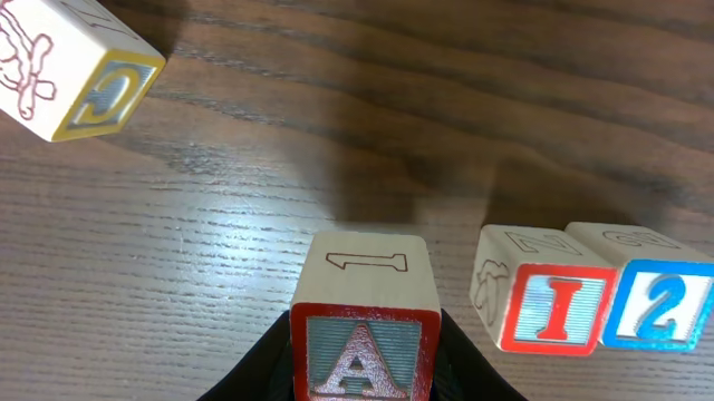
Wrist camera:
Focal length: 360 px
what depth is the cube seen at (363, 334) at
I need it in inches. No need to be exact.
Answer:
3 inches.
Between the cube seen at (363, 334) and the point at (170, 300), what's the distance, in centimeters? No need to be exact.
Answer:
10 centimeters.
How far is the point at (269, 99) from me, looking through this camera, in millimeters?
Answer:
114 millimeters.
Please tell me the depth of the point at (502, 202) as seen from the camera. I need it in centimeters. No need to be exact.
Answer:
13 centimeters.
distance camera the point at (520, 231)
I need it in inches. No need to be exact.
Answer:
5 inches.
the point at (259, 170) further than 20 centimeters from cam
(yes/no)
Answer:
No.
